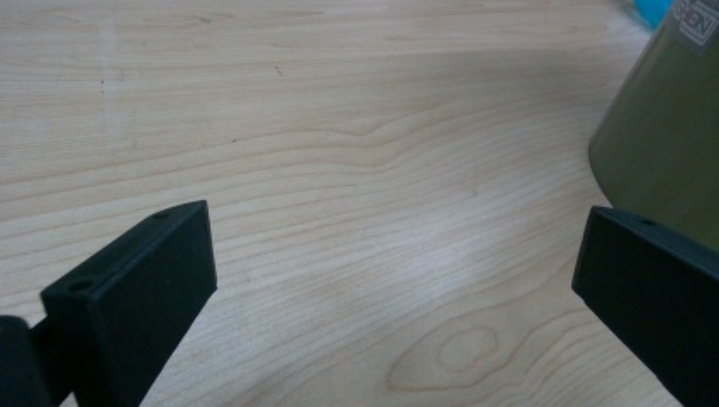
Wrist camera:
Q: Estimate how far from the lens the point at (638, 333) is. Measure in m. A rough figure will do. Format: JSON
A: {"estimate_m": 0.07}
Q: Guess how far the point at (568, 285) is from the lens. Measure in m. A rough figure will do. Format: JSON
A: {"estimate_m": 0.15}
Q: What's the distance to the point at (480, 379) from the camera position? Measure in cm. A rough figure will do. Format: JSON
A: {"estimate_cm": 12}
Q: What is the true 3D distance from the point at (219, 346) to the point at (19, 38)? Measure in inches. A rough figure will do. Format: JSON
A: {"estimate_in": 9}
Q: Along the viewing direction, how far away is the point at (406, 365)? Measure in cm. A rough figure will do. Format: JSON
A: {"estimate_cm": 12}
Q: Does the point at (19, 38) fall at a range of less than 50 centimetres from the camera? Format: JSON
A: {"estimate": true}
